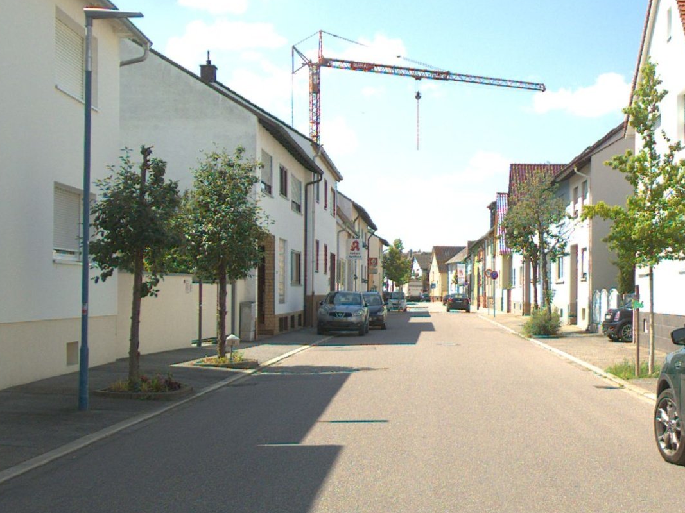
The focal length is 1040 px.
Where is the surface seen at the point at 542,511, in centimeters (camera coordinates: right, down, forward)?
(142, 174, 727)

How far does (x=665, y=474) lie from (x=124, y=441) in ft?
18.7

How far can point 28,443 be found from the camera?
35.4ft

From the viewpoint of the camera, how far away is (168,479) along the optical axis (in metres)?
8.87

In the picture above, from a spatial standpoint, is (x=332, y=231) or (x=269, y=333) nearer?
(x=269, y=333)

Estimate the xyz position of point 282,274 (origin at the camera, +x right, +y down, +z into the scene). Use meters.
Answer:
(-2.20, 0.62, 38.31)

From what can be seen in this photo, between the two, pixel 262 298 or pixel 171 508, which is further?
pixel 262 298

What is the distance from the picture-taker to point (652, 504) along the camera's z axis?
745 cm

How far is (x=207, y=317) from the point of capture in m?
28.8

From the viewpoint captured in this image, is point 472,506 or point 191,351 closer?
point 472,506

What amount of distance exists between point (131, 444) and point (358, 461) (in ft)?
9.19

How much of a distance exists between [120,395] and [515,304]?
62538 mm

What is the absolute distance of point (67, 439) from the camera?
11239 millimetres

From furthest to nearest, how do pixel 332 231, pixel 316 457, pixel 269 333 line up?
pixel 332 231 → pixel 269 333 → pixel 316 457

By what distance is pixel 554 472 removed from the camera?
8.85 metres

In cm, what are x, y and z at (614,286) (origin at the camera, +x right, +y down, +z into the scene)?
(1096, 114, 4106)

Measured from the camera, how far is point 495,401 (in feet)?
49.1

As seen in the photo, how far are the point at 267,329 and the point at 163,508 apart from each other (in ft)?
94.1

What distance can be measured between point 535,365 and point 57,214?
1042cm

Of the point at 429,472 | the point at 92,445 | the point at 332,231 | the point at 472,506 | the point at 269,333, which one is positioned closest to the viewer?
the point at 472,506

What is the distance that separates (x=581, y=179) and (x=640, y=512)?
37.8m

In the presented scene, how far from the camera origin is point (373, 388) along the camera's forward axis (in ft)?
55.3

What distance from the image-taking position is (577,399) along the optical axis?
15399mm
